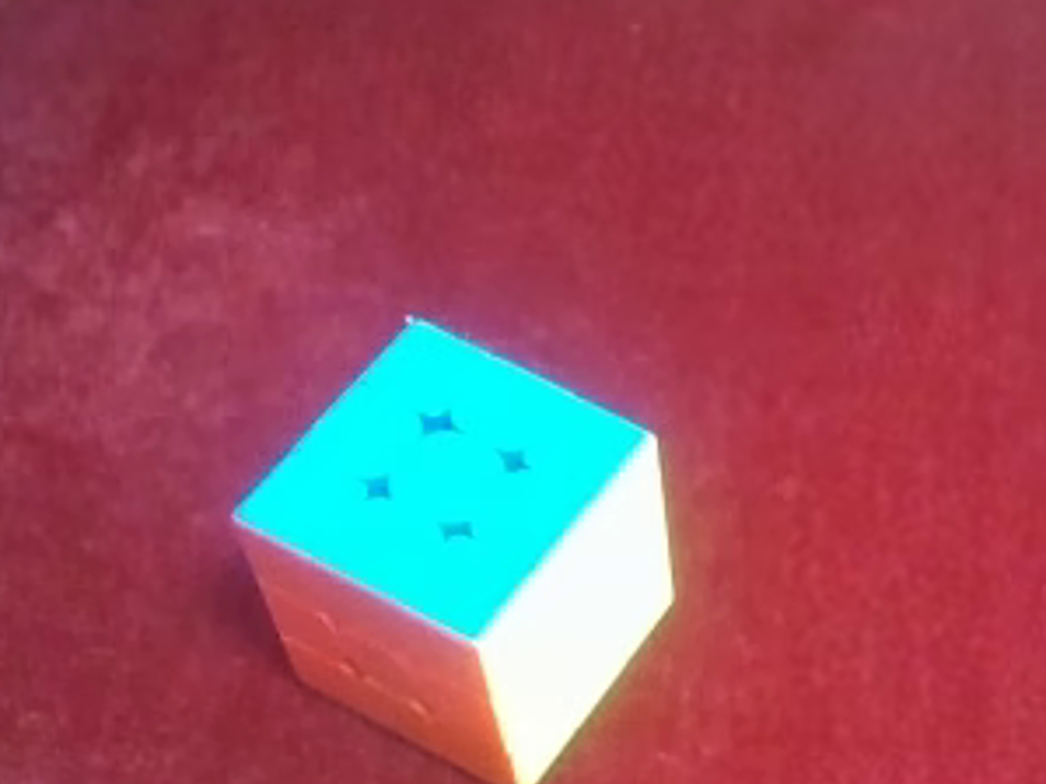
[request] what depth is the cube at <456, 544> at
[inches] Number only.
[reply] 14.9
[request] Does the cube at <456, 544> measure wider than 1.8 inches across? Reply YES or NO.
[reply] YES.
